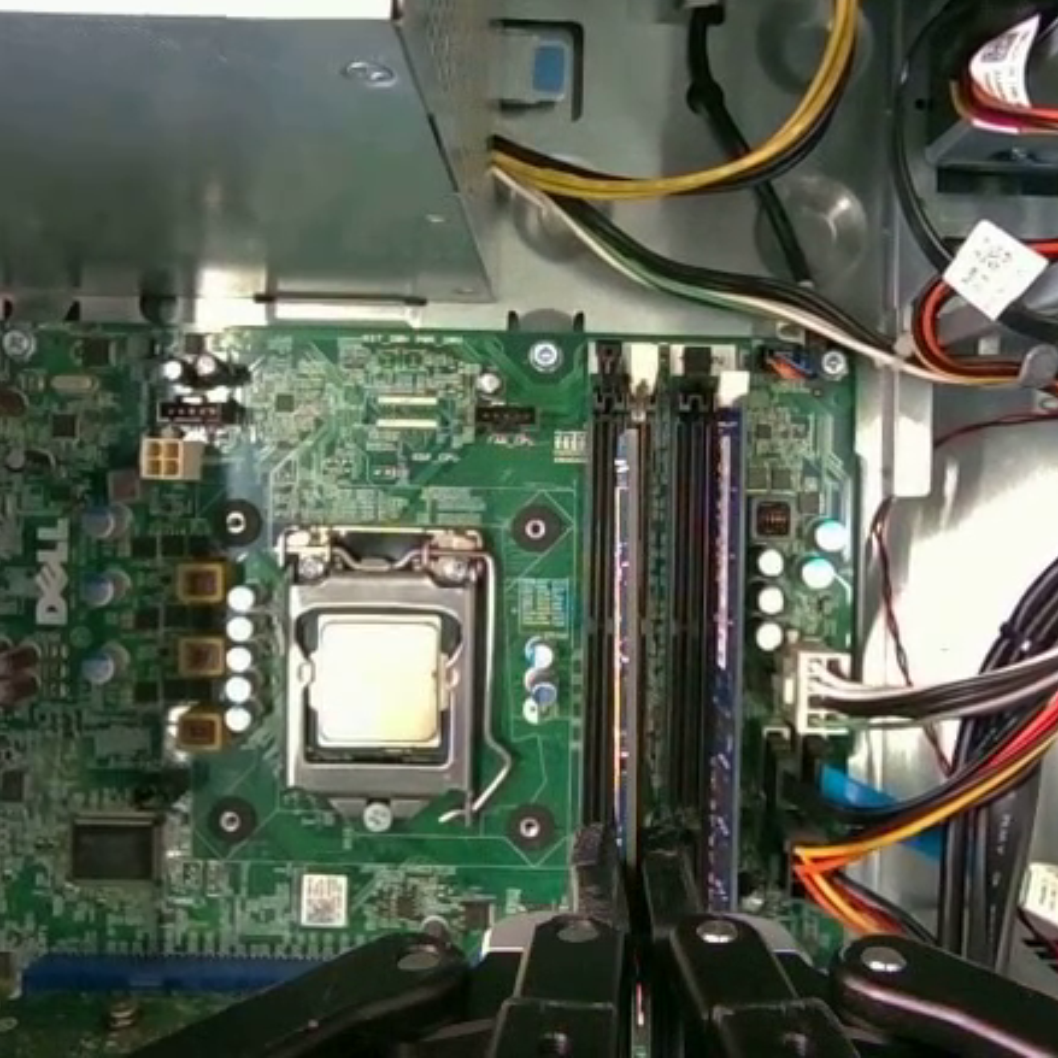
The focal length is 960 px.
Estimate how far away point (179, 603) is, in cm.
24.0
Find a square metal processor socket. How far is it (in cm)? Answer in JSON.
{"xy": [377, 661], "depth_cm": 23.4}
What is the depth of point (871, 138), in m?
0.253
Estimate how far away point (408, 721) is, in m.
0.235
